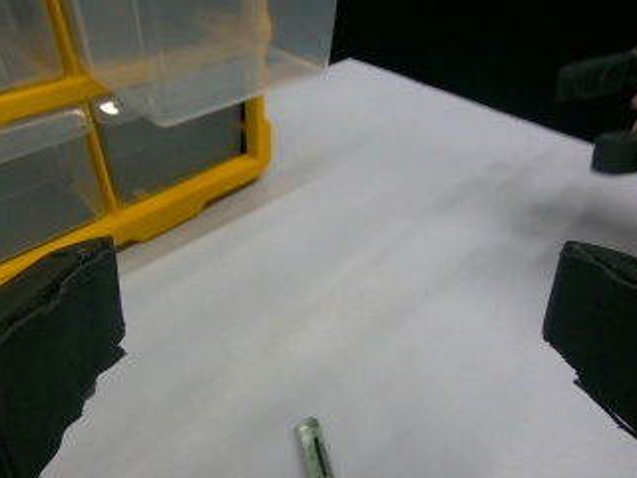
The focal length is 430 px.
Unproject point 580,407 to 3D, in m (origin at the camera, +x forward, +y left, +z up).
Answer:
(0.236, -0.138, -0.089)

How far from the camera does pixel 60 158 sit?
0.799 feet

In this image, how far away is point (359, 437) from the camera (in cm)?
21.4

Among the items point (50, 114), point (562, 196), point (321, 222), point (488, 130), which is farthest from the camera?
point (488, 130)

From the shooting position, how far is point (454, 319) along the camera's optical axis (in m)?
0.274

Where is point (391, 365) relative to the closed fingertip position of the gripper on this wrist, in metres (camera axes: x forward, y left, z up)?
(0.132, -0.038, -0.064)

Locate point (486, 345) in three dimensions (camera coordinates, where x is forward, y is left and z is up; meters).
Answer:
(0.261, -0.099, -0.063)

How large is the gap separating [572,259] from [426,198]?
29.1 cm

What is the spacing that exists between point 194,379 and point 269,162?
197 mm

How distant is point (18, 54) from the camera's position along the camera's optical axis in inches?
7.98

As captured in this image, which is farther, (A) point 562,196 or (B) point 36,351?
(A) point 562,196

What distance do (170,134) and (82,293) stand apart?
0.240 metres

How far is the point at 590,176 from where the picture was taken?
41.7 centimetres

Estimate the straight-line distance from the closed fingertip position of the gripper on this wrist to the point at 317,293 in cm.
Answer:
17.1

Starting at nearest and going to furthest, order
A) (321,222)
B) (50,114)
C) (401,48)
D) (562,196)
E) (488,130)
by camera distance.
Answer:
(50,114) → (321,222) → (562,196) → (488,130) → (401,48)

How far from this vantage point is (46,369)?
0.217 ft

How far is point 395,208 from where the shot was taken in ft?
1.174

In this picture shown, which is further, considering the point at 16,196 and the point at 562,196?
the point at 562,196

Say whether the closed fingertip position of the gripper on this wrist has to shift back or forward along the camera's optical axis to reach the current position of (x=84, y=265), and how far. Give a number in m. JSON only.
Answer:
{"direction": "back", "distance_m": 0.036}

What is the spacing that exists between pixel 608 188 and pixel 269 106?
0.343 metres

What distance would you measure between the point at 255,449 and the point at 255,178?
23.2 centimetres

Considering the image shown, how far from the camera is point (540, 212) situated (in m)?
0.368

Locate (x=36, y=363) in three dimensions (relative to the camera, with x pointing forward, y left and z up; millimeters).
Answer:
(64, 43, -19)

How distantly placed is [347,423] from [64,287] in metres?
0.179

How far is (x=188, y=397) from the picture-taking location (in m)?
0.221

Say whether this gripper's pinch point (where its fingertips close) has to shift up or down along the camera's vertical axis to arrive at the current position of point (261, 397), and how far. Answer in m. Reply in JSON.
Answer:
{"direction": "down", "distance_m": 0.075}

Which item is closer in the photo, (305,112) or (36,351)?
(36,351)
